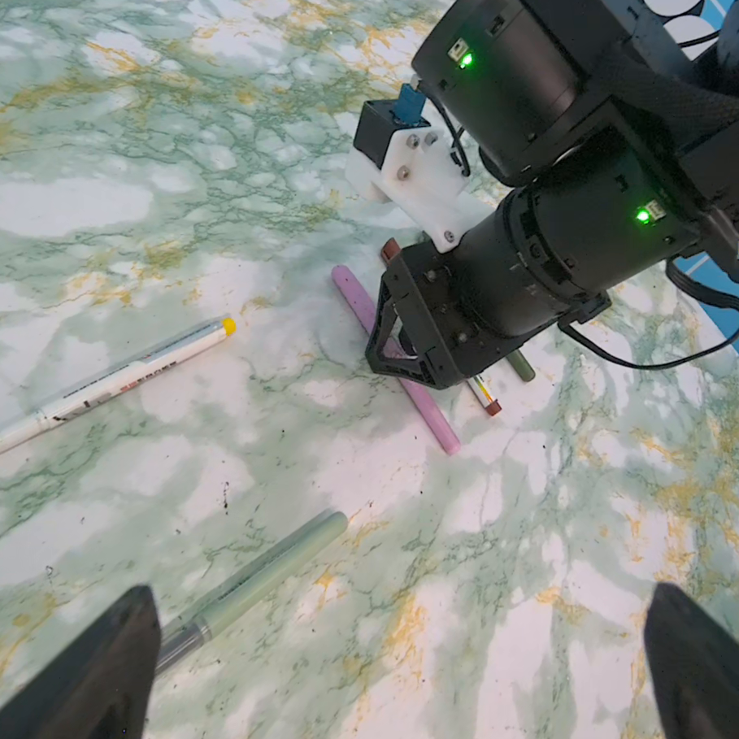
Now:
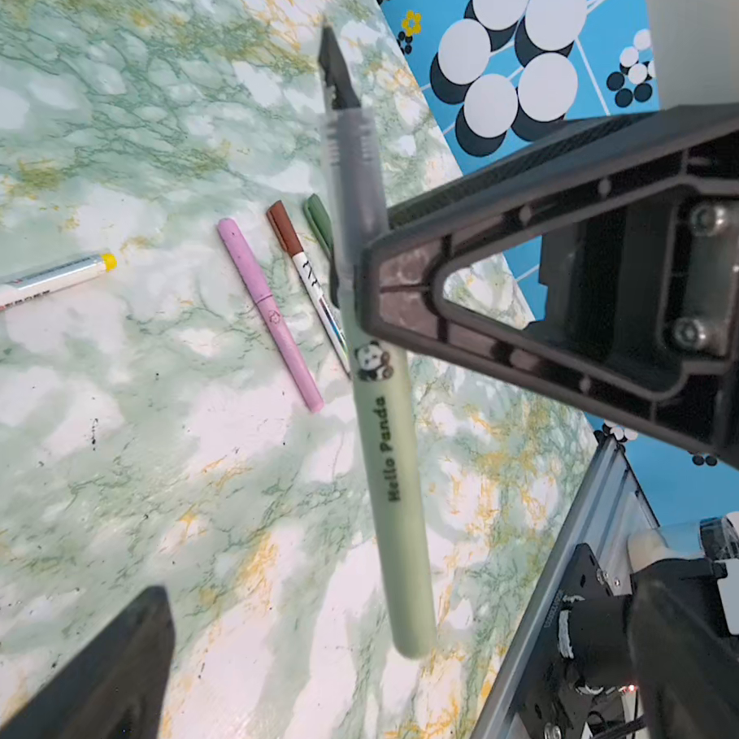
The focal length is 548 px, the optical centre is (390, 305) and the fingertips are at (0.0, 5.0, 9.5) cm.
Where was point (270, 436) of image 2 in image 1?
[405, 486]
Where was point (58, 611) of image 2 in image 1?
[201, 685]
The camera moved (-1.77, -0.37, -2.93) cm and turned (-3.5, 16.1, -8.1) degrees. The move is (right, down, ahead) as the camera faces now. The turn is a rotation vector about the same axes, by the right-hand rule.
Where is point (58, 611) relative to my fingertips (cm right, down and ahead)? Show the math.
Match in image 1: (201, 685)
Lens distortion: small
With the camera's turn undone = (201, 685) rotated by (3.5, -16.1, 8.1) degrees = (-42, 650)
Shift in x = -42 - 58 = -100 px
Pixels from centre = -42 - 390 = -432 px
Depth = (focal length · move right - pixels from centre · move ahead) / shift = (548 · (-1.77) - (-432) · (-2.93)) / (-100) = (-969.96 - 1265.76) / (-100) = -2235.72 / (-100) = 22.4 cm
Right of the camera ≈ -13.7 cm
Down from the camera ≈ 11.8 cm
Offset = (right, down, depth) - fingertips = (-13.7, 11.8, 22.4) - (0.0, 5.0, 9.5) = (-13.7, 6.8, 12.9) cm
Between the fingers? no
